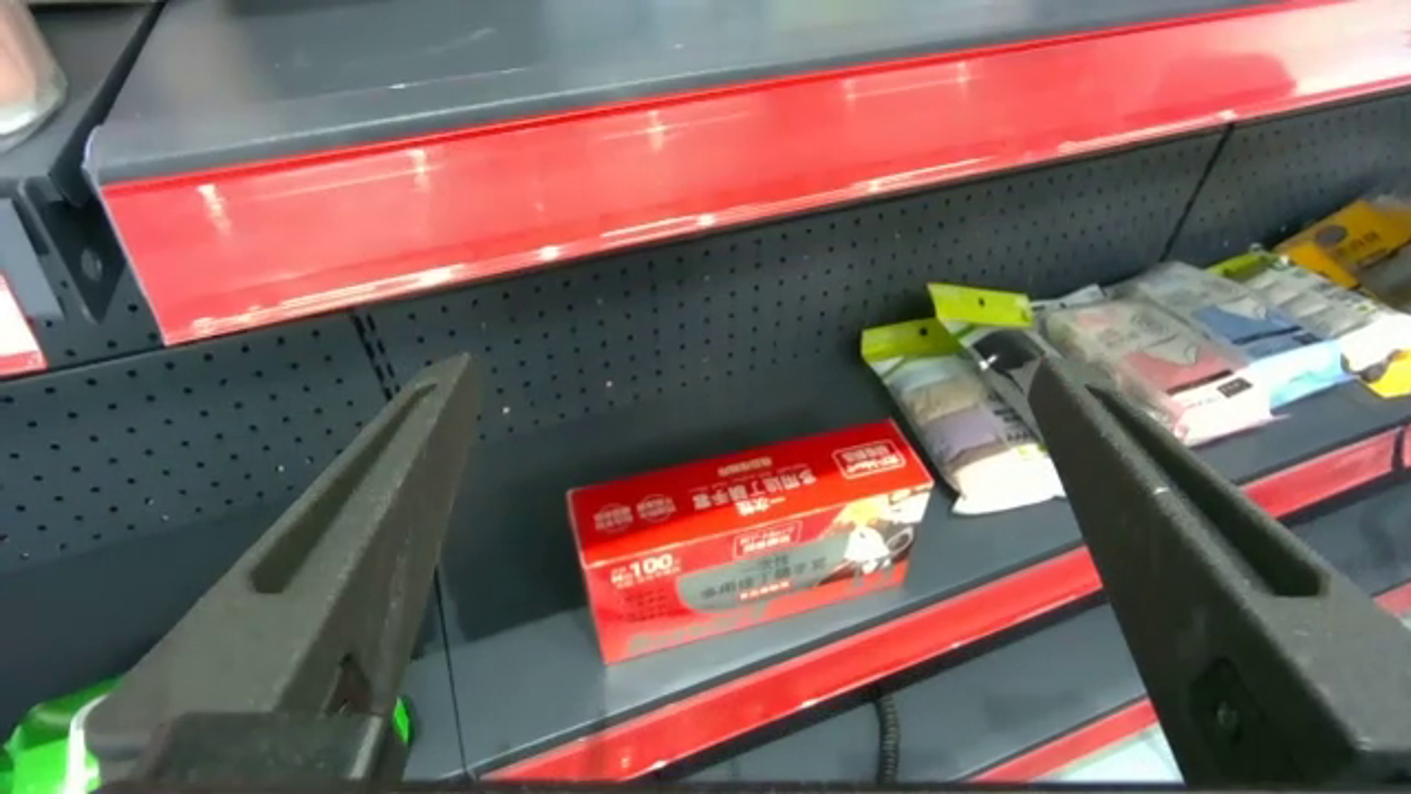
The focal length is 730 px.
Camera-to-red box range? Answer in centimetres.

46.2 cm

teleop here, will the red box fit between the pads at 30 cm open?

Yes

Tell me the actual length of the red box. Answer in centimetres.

23.2 cm

